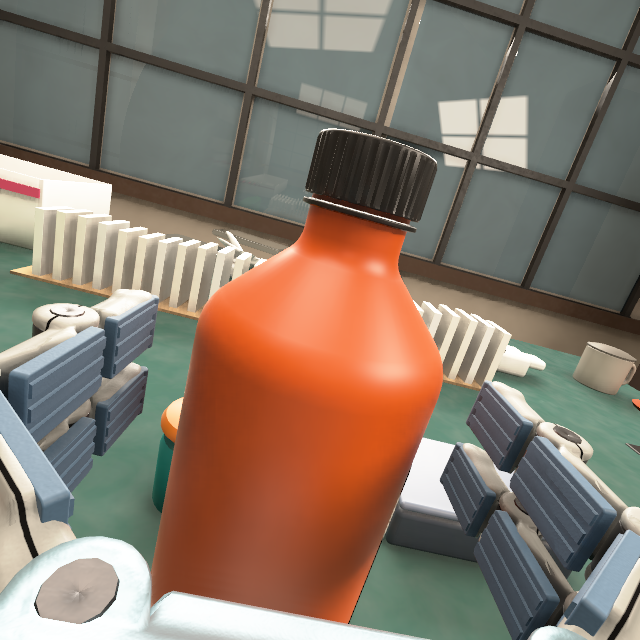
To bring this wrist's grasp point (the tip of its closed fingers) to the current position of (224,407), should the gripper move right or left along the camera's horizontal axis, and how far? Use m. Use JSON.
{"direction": "left", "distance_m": 0.026}

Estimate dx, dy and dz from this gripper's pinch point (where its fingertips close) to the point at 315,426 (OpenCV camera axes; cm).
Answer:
(0.2, 0.2, -3.6)

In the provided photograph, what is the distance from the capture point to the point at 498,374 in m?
0.93

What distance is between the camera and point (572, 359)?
1315 mm

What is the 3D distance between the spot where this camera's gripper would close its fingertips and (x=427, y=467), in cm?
29.9

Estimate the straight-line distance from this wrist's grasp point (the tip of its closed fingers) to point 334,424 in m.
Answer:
0.04

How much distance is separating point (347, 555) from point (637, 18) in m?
2.84

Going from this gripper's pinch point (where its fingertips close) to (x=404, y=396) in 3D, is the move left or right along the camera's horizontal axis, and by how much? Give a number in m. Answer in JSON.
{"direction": "right", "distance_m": 0.029}

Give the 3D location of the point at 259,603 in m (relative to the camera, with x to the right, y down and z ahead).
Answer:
(-0.020, 0.095, 0.130)

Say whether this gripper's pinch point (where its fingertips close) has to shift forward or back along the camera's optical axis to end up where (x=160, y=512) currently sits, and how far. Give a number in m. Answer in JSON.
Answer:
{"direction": "forward", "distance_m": 0.170}

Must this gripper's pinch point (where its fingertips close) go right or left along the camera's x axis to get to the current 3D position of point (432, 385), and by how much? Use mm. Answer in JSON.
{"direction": "right", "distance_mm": 40}

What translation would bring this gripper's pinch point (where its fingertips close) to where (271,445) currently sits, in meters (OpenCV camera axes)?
(-0.011, 0.008, -0.033)

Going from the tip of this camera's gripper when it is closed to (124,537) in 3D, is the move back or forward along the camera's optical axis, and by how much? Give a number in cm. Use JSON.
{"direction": "forward", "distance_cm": 14.4}

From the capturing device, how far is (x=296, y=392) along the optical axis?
0.354 feet

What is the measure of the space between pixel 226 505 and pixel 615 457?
776mm

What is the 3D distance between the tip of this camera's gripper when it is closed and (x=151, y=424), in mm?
338

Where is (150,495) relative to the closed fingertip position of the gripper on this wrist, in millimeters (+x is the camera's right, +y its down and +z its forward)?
(-142, 122, 186)

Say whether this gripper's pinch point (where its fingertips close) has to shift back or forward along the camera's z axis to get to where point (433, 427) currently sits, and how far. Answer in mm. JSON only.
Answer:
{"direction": "forward", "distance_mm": 440}

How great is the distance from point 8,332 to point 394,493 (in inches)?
23.12

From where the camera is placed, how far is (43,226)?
69.8 cm
